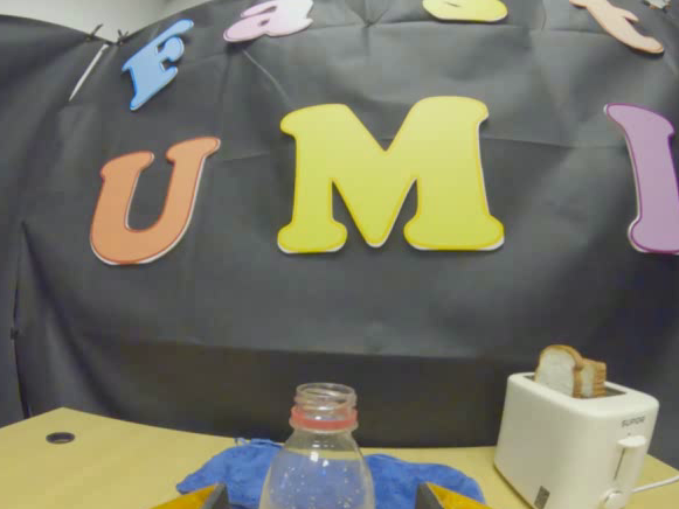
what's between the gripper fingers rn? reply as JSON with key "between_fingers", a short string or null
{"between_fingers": "clear plastic bottle"}

Does the surface at (538,137) appear deeper in the image than the white toaster at (572,446)? True or false?
true

How much is the distance from the white toaster at (572,446) to the spot at (234,475), in centimetres?
39.1

Compute the depth of the spot at (234,475) in camera coordinates. (Unit: centimetres)
35.9

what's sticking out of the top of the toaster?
slices of bread

Give me the depth of the surface at (486,216). (Unit: centimetres)
54.4

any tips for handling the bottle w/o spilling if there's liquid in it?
keep it upright, grip gently, no cap on

